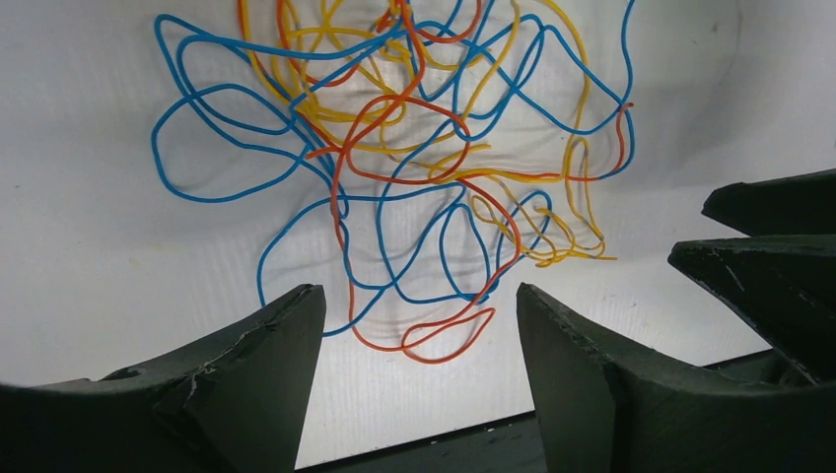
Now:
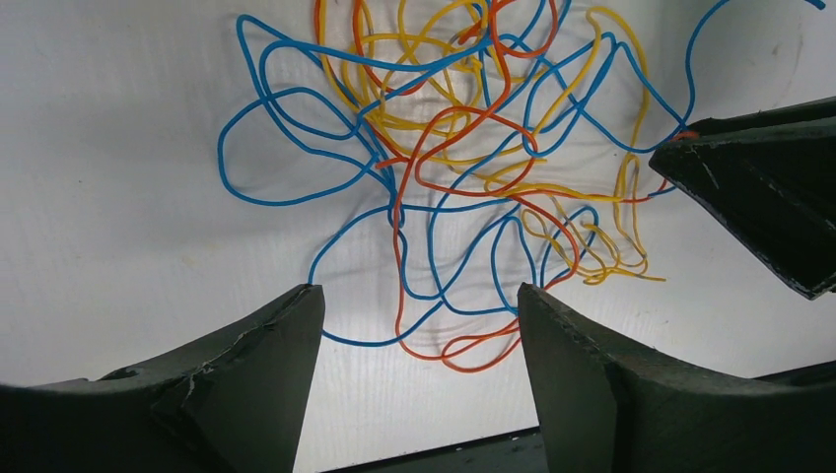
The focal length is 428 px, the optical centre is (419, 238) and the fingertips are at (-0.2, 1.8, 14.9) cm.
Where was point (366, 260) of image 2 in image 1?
[316, 254]
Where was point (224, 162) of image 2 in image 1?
[161, 161]
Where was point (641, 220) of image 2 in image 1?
[594, 201]
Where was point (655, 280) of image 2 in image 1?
[608, 259]
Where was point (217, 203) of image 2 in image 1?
[159, 203]
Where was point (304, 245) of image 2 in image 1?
[251, 241]
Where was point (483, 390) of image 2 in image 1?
[451, 381]
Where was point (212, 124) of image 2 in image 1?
[146, 126]
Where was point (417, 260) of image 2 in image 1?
[368, 252]
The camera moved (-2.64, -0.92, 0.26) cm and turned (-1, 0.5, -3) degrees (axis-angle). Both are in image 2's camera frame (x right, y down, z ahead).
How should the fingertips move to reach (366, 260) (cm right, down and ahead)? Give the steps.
Match in image 1: (316, 254)
Lens distortion: small
With the camera's turn undone = (316, 254) rotated by (1, -0.5, 3) degrees = (312, 241)
Disparity in x = 312 - 366 = -54 px
Pixels from centre = 312 - 419 = -107 px
Depth = (focal length * move right - pixels from centre * move ahead) / disparity = (428 * (-2.64) - (-107) * 0.26) / (-54) = (-1129.92 - (-27.82)) / (-54) = -1102.1 / (-54) = 20.4 cm
Right of the camera = (x - centre x) * depth / focal length = (366 - 419) * 20.4 / 428 = -2.5 cm
Down from the camera = (y - centre y) * depth / focal length = (260 - 238) * 20.4 / 428 = 1.0 cm
From the fingertips = (right, down, depth) - fingertips = (-2.5, 1.0, 20.4) - (-0.2, 1.8, 14.9) = (-2.3, -0.8, 5.5) cm
Between the fingers? no
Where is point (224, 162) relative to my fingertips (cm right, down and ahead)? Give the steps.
Match in image 1: (161, 161)
Lens distortion: small
With the camera's turn undone = (161, 161) rotated by (1, -0.5, 3) degrees = (160, 139)
Disparity in x = 160 - 224 = -64 px
Pixels from centre = 160 - 419 = -259 px
Depth = (focal length * move right - pixels from centre * move ahead) / disparity = (428 * (-2.64) - (-259) * 0.26) / (-64) = (-1129.92 - (-67.34)) / (-64) = -1062.58 / (-64) = 16.6 cm
Right of the camera = (x - centre x) * depth / focal length = (224 - 419) * 16.6 / 428 = -7.6 cm
Down from the camera = (y - centre y) * depth / focal length = (162 - 238) * 16.6 / 428 = -2.9 cm
From the fingertips = (right, down, depth) - fingertips = (-7.6, -2.9, 16.6) - (-0.2, 1.8, 14.9) = (-7.4, -4.7, 1.7) cm
Between the fingers? no
